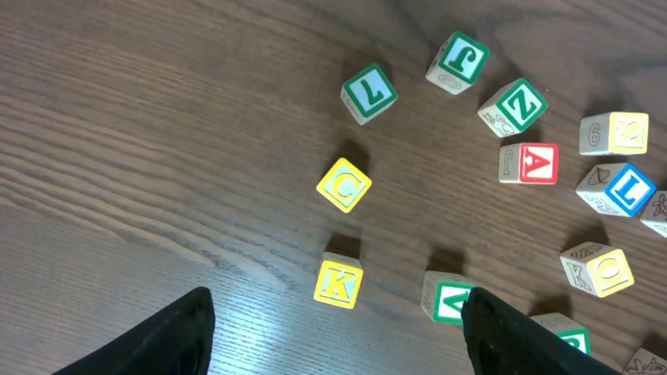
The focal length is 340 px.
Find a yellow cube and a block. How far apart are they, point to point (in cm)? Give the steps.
Yellow cube: at (344, 185), depth ≈ 24.3 cm
Block: at (462, 56), depth ≈ 24.5 cm
Difference in the image plane ≈ 12.7 cm
Depth difference = 24.5 − 24.3 = 0.2 cm
Distance = √(difference in the image plane² + depth difference²) = √(12.7² + 0.2²) = 12.7 cm
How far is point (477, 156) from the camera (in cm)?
27.8
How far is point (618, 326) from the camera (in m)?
0.284
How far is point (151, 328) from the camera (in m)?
0.069
